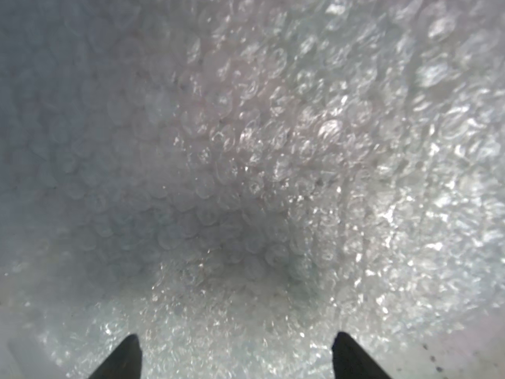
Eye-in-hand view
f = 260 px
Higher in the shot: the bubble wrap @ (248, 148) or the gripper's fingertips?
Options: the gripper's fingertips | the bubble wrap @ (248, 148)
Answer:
the bubble wrap @ (248, 148)
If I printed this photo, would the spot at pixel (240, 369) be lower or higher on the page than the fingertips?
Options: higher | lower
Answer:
lower
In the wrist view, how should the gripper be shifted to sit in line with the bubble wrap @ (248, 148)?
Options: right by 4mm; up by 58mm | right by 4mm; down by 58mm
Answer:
right by 4mm; up by 58mm
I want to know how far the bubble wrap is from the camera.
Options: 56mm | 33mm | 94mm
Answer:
94mm
